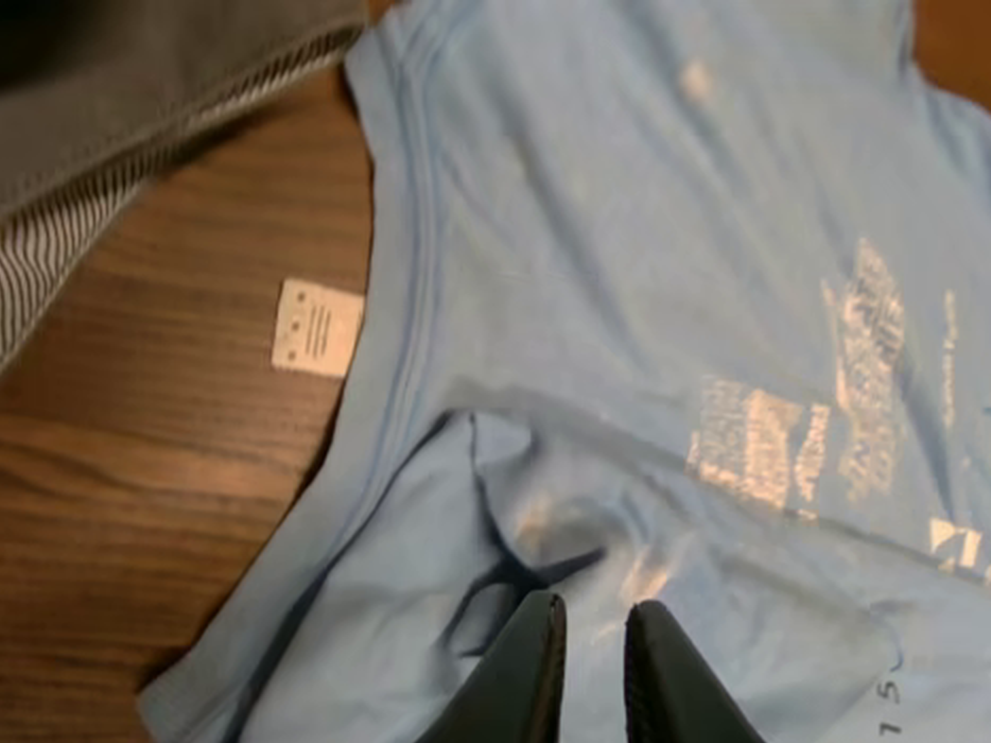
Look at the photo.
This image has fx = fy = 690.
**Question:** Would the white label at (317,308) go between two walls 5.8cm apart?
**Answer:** yes

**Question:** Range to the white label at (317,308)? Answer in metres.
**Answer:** around 0.207m

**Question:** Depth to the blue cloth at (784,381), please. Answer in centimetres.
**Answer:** around 30.5cm

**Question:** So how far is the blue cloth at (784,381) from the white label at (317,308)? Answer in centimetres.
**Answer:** around 19.5cm

